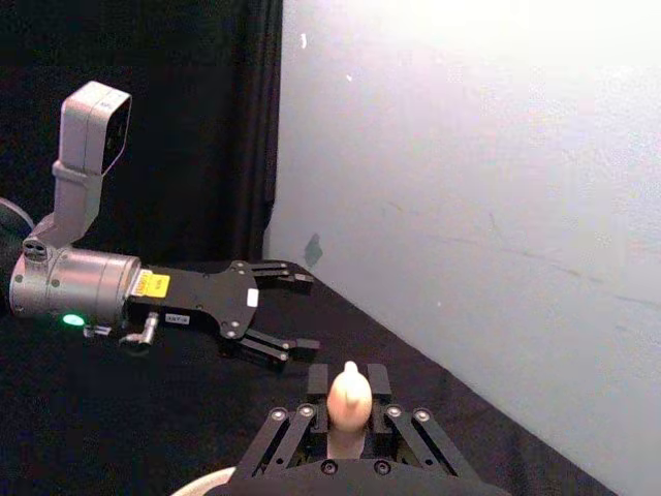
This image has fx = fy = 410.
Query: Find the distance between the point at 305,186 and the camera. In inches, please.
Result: 33.5 inches
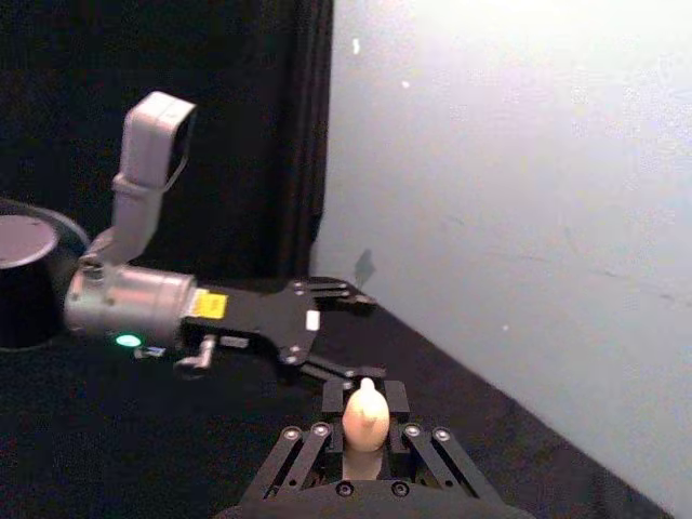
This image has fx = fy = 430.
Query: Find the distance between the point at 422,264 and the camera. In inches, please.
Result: 26.1 inches
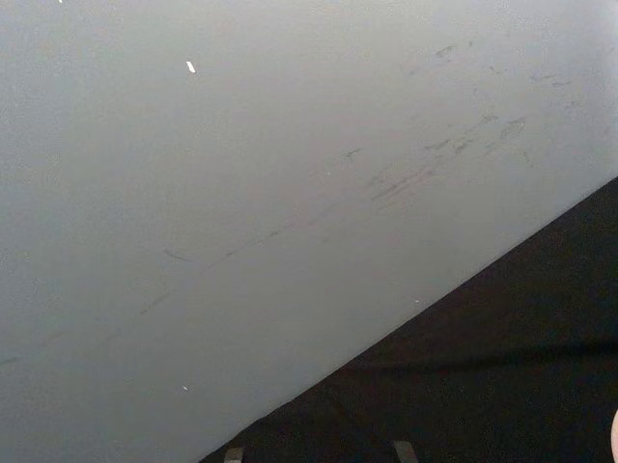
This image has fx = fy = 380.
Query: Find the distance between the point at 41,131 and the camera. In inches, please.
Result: 12.0 inches
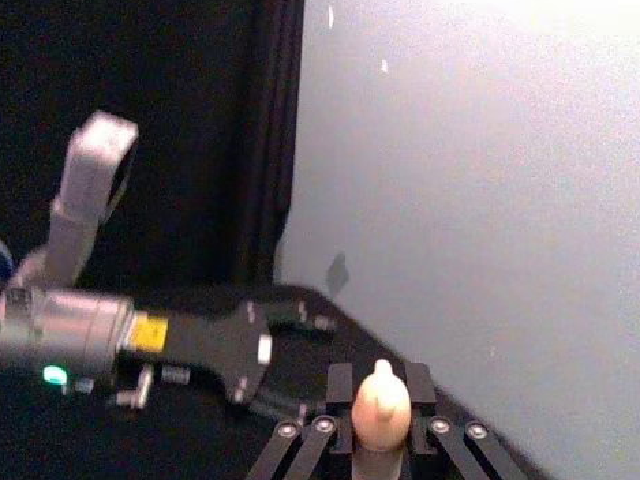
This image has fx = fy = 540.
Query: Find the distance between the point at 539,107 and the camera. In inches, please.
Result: 20.1 inches
